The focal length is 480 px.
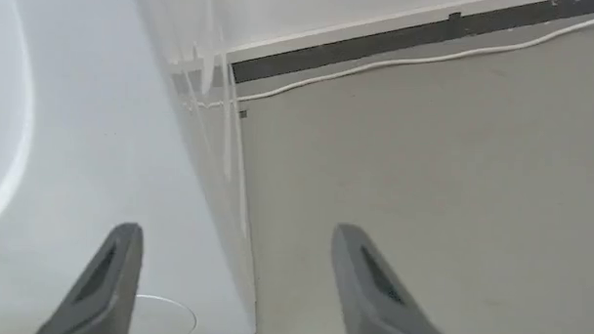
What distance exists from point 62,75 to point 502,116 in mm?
661

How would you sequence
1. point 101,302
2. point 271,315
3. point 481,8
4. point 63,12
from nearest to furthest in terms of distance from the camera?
point 101,302 → point 63,12 → point 271,315 → point 481,8

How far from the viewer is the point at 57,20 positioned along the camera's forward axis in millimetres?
247

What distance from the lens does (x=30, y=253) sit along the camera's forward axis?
0.37 meters

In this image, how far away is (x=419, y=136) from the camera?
755mm

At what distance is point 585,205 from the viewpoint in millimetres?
636

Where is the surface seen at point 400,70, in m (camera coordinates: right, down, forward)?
(0.172, -0.164, 0.877)

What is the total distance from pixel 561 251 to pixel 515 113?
247 millimetres

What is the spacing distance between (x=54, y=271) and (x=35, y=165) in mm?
128

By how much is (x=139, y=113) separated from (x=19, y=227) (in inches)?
5.99

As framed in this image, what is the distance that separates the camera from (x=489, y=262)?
1.941ft

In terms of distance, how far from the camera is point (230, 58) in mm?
876

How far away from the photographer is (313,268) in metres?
0.61

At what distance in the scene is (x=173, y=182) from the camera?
0.34 meters

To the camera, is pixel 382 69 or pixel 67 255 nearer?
pixel 67 255

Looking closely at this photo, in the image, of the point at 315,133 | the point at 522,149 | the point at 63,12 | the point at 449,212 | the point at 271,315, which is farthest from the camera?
the point at 315,133

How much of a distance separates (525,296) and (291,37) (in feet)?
1.82

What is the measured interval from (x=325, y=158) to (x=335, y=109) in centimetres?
11.5

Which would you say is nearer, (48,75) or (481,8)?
(48,75)

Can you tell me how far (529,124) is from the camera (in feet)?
2.46

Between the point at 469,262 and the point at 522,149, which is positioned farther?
the point at 522,149

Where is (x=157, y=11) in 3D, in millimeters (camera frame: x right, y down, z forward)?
(-82, -92, 281)

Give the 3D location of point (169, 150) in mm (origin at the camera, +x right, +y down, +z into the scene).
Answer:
(-86, -11, 317)
